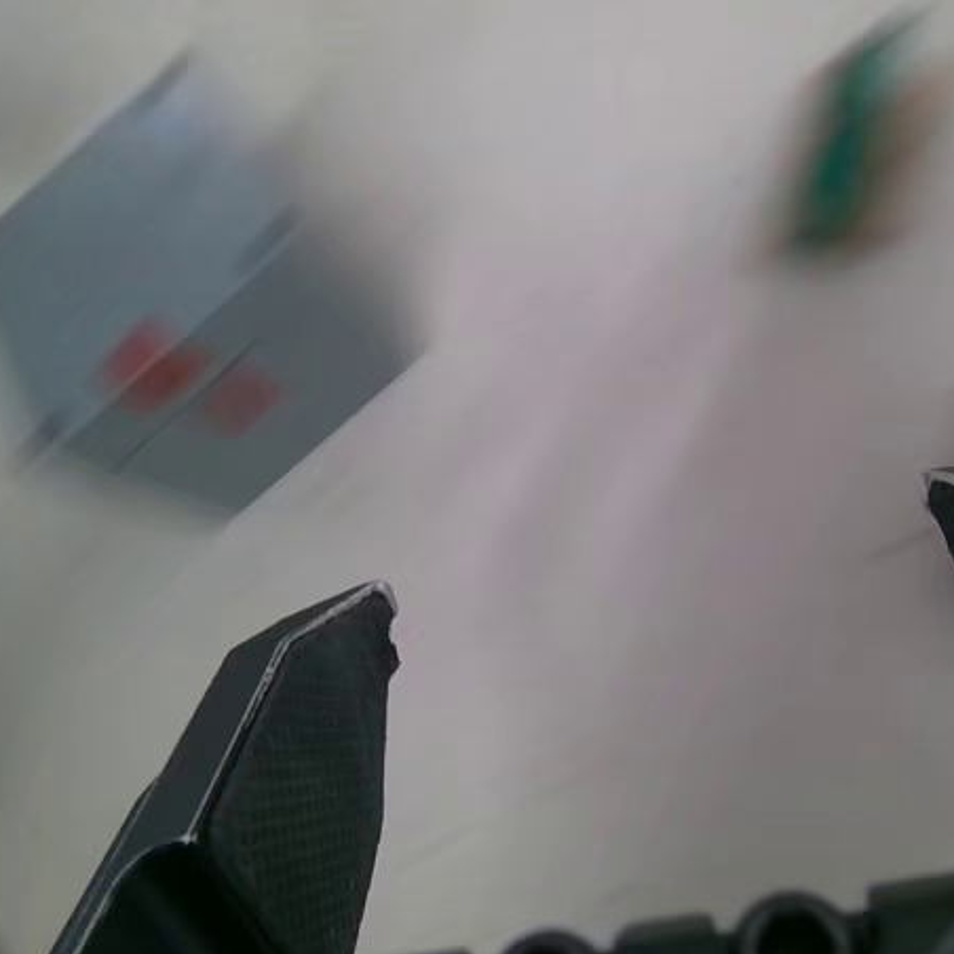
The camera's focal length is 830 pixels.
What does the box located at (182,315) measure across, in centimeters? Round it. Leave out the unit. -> 7
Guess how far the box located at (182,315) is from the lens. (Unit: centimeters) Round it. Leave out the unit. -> 16
